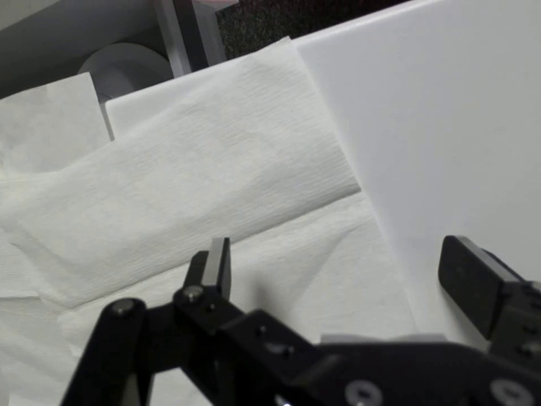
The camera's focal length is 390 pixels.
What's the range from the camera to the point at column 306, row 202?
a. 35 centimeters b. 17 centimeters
b
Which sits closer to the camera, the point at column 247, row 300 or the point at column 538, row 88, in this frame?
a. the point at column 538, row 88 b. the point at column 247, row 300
a
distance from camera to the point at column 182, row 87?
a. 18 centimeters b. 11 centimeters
a
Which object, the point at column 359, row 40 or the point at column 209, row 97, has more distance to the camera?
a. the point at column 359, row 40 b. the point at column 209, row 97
b
